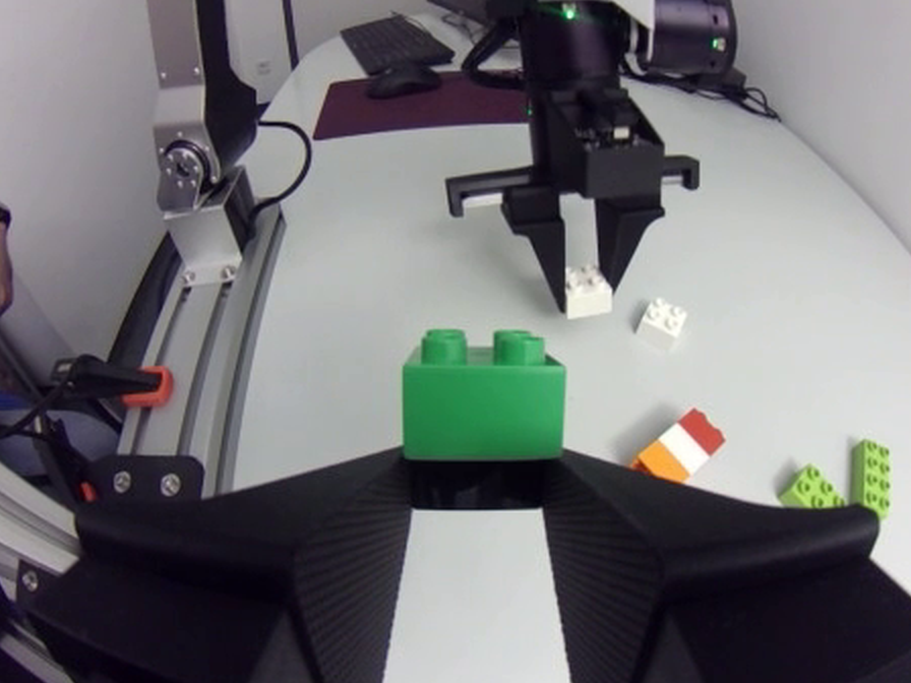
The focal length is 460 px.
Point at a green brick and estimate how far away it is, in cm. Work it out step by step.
Pixel: (482, 391)
Endpoints: (403, 395), (564, 395)
Size in the image = 564 - 403 = 161 px
True size ≈ 3.1 cm
Distance = focal length · true size / size in the image = 460 · 3.1 / 161 = 8.9 cm
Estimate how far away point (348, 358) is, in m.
0.33
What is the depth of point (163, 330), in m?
0.29
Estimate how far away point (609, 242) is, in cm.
28.7
